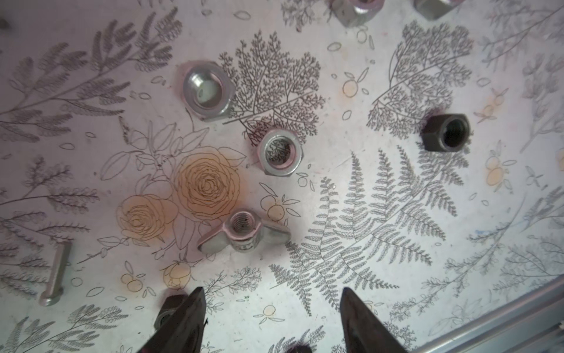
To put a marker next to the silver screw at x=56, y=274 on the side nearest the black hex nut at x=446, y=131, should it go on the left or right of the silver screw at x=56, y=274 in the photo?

Right.

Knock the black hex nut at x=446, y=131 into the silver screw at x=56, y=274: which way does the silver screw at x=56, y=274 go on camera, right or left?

Left.

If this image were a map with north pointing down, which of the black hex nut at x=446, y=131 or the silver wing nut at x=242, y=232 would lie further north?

The silver wing nut.

